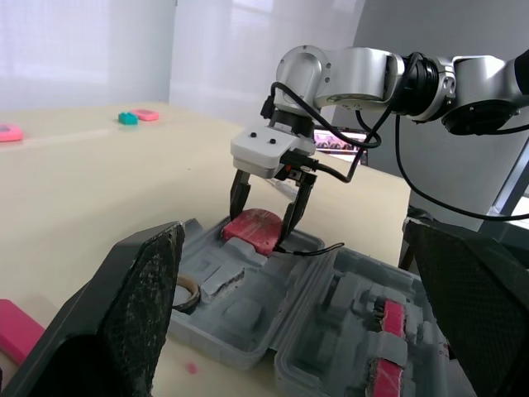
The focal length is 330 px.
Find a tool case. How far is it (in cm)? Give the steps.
Location: (327, 309)
Edge pixels: (201, 292), (447, 354)
Apparent span = sqrt((447 - 201)^2 + (354 - 292)^2) = 254 px
Actual span: about 19.8 cm
Depth = focal length * actual span / apparent span = 330 * 19.8 / 254 = 25.7 cm
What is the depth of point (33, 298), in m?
0.249
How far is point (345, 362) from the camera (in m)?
0.235
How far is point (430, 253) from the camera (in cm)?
8.9
